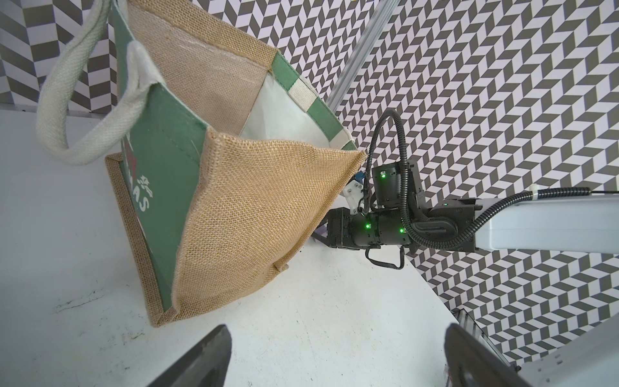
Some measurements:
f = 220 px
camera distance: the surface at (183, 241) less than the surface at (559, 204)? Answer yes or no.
yes

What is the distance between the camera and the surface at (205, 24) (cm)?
It's roughly 24.5 cm from the lens.

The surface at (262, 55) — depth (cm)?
The camera is 30.6 cm from the surface at (262, 55).

